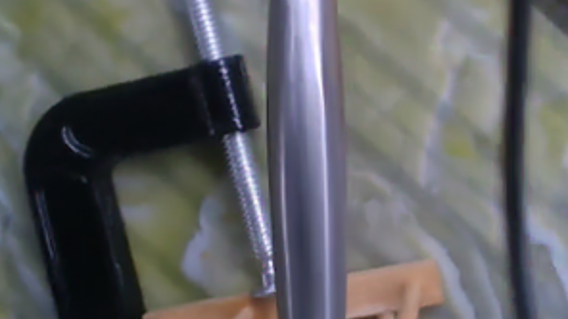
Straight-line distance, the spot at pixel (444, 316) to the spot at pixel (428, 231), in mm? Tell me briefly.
Close to 44 millimetres.

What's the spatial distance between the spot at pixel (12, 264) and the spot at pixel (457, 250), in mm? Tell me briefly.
242 millimetres

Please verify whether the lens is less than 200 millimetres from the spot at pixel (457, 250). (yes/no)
no

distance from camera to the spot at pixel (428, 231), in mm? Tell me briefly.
That's 431 millimetres.

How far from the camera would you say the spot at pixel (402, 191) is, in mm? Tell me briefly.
Approximately 432 millimetres.

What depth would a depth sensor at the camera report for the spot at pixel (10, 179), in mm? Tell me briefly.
Estimated at 480 millimetres.

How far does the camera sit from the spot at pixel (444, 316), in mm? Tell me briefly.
The camera is 433 millimetres from the spot at pixel (444, 316).

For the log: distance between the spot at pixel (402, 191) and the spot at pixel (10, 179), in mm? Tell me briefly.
Close to 213 millimetres.

